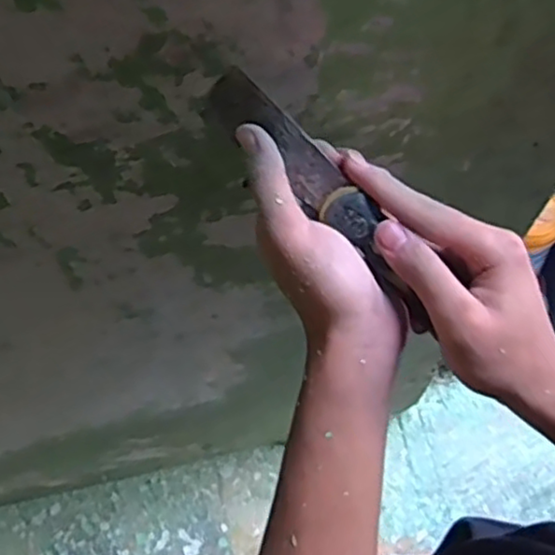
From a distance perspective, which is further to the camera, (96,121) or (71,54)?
(96,121)

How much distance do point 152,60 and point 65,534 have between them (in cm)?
133.8

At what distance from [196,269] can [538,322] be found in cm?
31.5

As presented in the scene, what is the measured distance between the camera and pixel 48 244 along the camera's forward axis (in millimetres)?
487

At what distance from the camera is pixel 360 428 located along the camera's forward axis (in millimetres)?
355

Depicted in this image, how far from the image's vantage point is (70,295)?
57.8 centimetres

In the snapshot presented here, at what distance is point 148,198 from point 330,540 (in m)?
0.236

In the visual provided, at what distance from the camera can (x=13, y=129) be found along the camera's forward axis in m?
0.360

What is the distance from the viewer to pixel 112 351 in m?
0.734

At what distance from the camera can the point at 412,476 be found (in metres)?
1.473

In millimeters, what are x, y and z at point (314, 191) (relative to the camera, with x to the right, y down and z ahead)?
(21, -48, 366)

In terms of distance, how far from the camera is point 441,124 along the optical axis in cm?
43.4

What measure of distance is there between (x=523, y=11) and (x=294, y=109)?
0.138 m

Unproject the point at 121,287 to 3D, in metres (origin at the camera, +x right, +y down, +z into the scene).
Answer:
(-0.128, 0.005, 0.579)

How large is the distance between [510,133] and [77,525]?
129.4cm

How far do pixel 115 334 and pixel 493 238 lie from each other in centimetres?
43.6

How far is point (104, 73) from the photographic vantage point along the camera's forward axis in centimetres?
33.0

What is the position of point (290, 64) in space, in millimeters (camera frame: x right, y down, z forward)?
(7, -114, 350)

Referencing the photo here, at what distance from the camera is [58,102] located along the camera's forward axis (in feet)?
1.136
